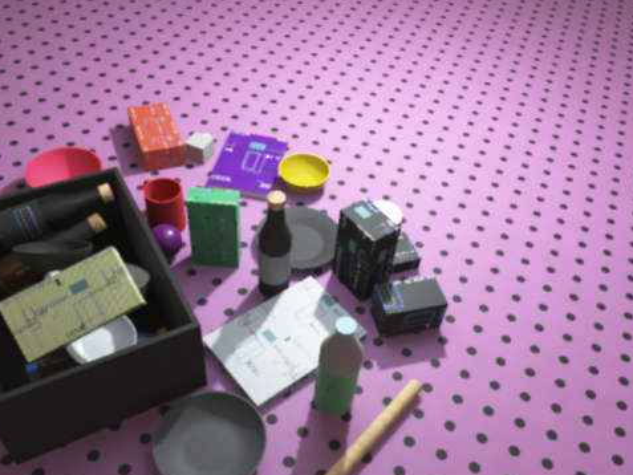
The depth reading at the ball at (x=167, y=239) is 118.3 cm.
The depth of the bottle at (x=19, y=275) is 105.6 cm.
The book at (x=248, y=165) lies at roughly 141.8 cm from the camera.
